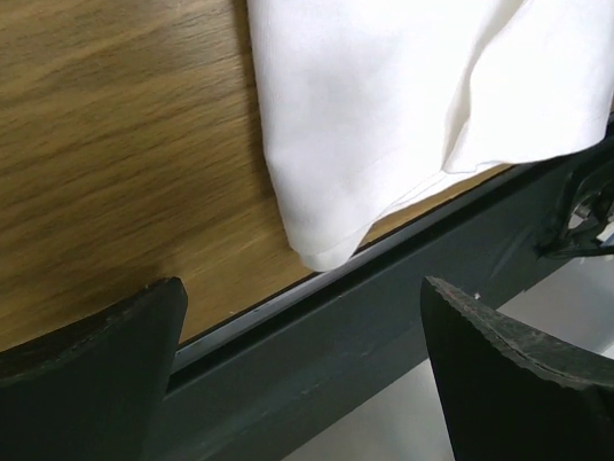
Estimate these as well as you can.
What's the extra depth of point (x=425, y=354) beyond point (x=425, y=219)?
about 4 inches

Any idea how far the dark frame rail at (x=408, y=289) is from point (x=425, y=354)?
about 4 inches

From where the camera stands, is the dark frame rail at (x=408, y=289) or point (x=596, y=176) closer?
the dark frame rail at (x=408, y=289)

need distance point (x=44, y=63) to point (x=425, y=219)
about 7 inches

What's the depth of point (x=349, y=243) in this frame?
about 7 inches

